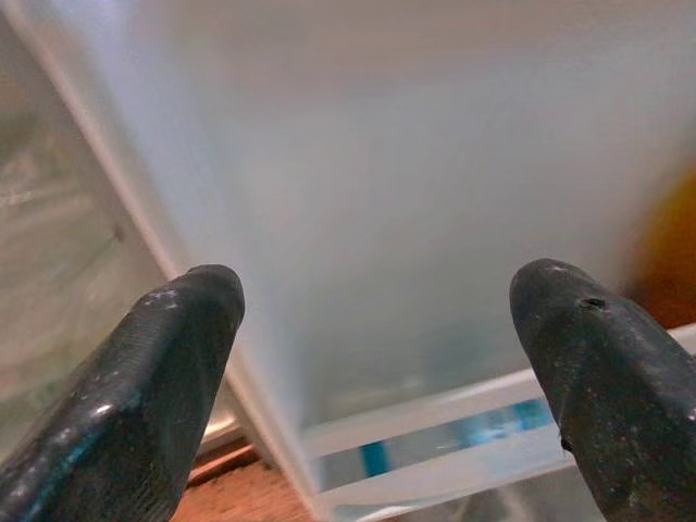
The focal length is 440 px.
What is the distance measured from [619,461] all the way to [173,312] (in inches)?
2.84

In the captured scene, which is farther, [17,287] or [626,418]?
[17,287]

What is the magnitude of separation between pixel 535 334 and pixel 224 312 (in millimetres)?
63

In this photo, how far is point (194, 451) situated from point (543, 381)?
6.7cm

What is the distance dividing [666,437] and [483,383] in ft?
0.688

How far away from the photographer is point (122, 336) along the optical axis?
65 mm

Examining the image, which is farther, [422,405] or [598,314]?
[422,405]

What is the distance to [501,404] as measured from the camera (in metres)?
0.256

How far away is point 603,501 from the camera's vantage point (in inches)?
2.73

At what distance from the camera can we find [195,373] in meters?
0.074

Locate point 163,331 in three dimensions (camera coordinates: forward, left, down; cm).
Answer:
(6.7, 2.8, 1.1)

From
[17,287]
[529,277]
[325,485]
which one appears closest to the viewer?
[529,277]

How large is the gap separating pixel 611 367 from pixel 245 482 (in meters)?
0.456

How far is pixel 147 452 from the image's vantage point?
0.197 ft

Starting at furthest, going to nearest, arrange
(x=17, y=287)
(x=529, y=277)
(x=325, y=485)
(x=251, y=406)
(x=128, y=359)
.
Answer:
(x=17, y=287)
(x=325, y=485)
(x=251, y=406)
(x=529, y=277)
(x=128, y=359)

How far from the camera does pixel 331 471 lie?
265mm

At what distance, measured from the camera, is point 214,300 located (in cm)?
8.4

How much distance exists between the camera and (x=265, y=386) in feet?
0.662

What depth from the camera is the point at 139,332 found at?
2.60 inches

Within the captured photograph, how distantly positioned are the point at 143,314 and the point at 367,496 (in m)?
0.262

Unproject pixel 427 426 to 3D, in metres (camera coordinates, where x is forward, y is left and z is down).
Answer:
(0.255, -0.045, 0.097)

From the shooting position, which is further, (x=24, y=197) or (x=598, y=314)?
(x=24, y=197)

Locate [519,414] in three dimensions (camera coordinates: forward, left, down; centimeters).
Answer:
(27.4, -10.5, 9.7)
